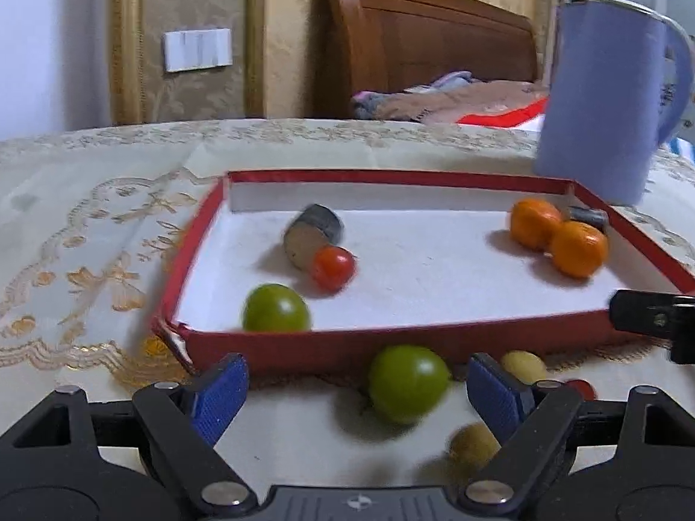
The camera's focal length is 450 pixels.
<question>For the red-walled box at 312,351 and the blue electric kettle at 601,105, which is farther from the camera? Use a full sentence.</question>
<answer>Of the red-walled box at 312,351 and the blue electric kettle at 601,105, the camera is farther from the blue electric kettle.</answer>
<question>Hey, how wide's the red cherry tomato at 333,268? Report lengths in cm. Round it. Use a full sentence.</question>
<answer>To fit around the red cherry tomato at 333,268, the fingers should spread 3 cm.</answer>
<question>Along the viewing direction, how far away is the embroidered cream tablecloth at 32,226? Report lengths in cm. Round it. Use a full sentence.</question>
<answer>The depth of the embroidered cream tablecloth at 32,226 is 31 cm.</answer>
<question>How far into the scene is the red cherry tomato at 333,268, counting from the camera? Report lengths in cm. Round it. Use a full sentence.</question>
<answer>The z-distance from the camera to the red cherry tomato at 333,268 is 26 cm.</answer>
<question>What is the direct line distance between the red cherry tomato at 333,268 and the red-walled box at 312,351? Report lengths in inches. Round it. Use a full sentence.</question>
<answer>The actual distance between the red cherry tomato at 333,268 and the red-walled box at 312,351 is close to 3 in.</answer>
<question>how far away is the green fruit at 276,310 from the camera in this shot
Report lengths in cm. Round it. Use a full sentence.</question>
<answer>From the viewpoint of this photo, the green fruit at 276,310 is 20 cm away.</answer>
